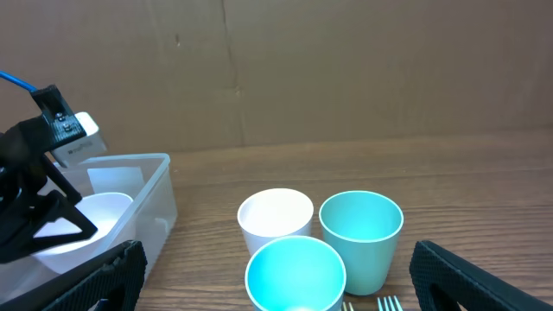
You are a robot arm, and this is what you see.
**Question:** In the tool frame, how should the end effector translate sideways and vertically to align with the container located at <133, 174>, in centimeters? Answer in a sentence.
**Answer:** The sideways and vertical offset from the gripper's axis to the container located at <133, 174> is 20.5cm to the left and 12.2cm down.

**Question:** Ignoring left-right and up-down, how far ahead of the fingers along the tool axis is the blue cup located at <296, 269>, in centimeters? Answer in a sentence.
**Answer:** Projected onto the approach axis, the distance from the fingertips to the blue cup located at <296, 269> comes to 11.5cm.

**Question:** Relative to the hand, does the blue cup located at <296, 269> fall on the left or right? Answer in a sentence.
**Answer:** The blue cup located at <296, 269> is positioned to the gripper's right.

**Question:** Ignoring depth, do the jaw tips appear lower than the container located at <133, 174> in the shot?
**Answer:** Yes.

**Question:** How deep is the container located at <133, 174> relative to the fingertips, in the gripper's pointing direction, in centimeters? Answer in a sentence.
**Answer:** The approach-axis offset between the TCP and the container located at <133, 174> is 28.2cm.

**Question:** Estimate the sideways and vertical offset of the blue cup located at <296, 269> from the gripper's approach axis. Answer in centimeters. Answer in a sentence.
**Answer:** The alignment correction needed for the blue cup located at <296, 269> in the gripper's own frame is 2.0cm to the right and 12.8cm down.

